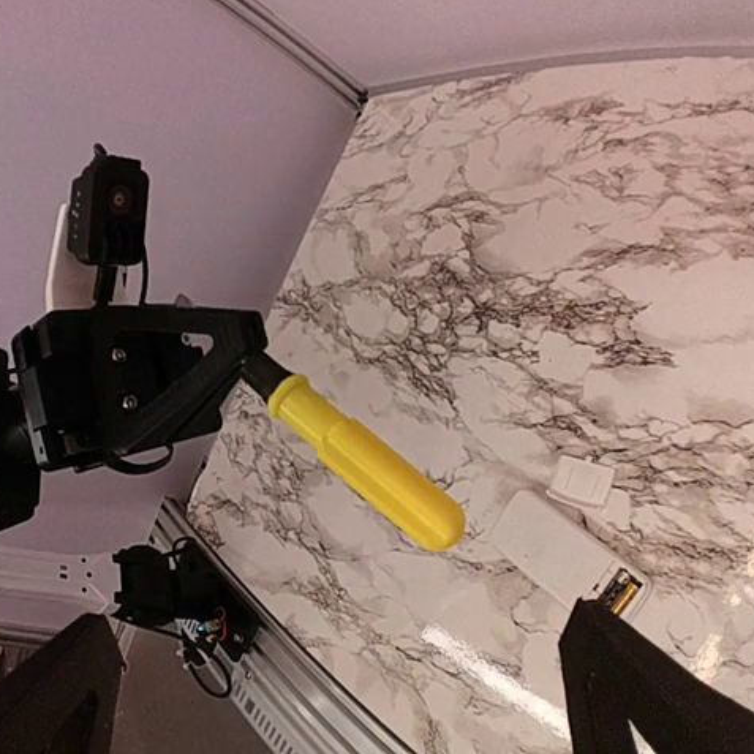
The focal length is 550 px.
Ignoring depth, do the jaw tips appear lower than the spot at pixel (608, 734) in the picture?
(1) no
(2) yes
1

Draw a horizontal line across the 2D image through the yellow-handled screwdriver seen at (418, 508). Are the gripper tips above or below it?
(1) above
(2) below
2

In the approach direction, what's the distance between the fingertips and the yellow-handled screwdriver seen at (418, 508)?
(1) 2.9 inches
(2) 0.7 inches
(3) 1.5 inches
1

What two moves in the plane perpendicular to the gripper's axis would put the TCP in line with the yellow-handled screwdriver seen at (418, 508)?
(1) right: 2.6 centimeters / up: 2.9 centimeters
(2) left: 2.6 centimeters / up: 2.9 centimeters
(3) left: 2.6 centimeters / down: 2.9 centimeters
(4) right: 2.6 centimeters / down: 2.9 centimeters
4

